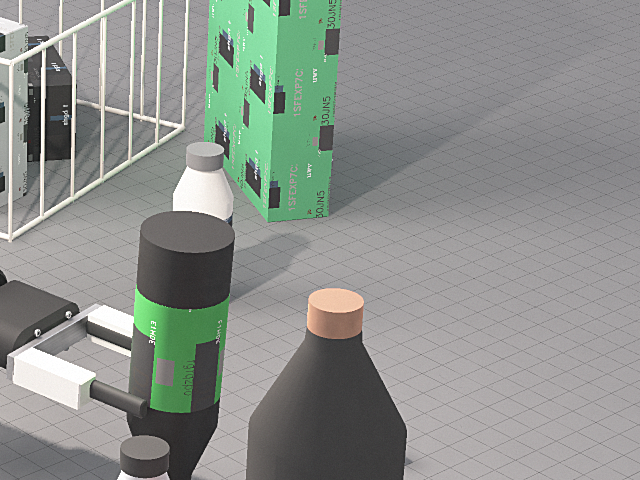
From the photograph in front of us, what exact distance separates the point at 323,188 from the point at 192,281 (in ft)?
2.11

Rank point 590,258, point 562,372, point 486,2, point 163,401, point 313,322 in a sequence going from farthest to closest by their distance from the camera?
point 486,2 → point 590,258 → point 562,372 → point 163,401 → point 313,322

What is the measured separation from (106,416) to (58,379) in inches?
9.75

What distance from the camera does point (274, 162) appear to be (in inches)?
86.94

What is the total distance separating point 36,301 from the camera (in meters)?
1.73

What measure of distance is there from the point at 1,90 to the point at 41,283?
19.0cm

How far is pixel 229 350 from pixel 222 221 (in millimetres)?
383

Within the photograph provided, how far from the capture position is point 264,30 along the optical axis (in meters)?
2.19

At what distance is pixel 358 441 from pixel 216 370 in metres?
0.28

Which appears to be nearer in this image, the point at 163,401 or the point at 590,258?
the point at 163,401

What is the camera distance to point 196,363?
64.15 inches

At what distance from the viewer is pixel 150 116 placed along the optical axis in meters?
2.44

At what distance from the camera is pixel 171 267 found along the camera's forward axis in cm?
159.7

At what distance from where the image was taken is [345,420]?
1.38 metres

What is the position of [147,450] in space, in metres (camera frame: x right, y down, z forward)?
(-0.105, 0.128, 1.559)

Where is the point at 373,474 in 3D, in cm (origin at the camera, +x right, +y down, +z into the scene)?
(2.9, 12.7, 138.9)

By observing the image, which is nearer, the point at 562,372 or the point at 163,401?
the point at 163,401

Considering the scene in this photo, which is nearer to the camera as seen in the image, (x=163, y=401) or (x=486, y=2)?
(x=163, y=401)

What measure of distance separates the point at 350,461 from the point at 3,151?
900mm

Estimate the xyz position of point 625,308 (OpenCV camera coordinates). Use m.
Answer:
(0.252, 0.057, 2.115)

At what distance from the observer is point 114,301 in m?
2.07

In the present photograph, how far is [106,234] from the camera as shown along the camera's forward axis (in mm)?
2190

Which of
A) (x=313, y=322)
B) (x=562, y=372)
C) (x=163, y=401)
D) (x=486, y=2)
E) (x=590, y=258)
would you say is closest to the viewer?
(x=313, y=322)
